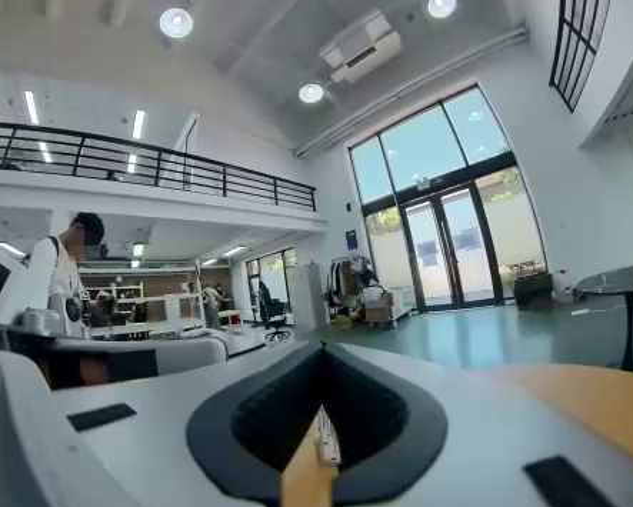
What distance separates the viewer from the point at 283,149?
15.616 ft

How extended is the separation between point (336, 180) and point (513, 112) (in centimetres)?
364.1

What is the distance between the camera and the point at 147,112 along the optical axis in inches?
135.70

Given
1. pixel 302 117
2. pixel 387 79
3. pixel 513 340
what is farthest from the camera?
pixel 302 117

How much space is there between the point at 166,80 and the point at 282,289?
5392mm

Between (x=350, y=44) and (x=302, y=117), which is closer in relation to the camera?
(x=350, y=44)

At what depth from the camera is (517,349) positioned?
1485 millimetres

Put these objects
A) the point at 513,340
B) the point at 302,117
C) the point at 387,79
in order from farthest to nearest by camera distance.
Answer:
the point at 302,117, the point at 387,79, the point at 513,340

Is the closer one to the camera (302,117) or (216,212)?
(216,212)

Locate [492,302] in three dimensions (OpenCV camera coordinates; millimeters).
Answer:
(2827, 830, 2878)

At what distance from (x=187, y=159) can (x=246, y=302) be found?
4.234 m

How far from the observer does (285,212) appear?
4.080 m

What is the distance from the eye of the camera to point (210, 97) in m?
3.458

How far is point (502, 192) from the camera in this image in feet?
8.828

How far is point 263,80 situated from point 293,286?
455.1cm

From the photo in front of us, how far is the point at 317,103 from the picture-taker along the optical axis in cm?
435.0

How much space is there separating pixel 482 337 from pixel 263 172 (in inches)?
177.97

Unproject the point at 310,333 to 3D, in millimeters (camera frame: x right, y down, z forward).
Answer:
(-118, 1560, 4113)

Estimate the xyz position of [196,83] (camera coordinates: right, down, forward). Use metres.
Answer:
(-2.371, -3.236, 3.201)

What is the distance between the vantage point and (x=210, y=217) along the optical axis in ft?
9.806

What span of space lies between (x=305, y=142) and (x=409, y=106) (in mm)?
2634

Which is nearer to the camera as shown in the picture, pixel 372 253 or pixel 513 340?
pixel 513 340

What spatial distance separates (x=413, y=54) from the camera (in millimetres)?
2924
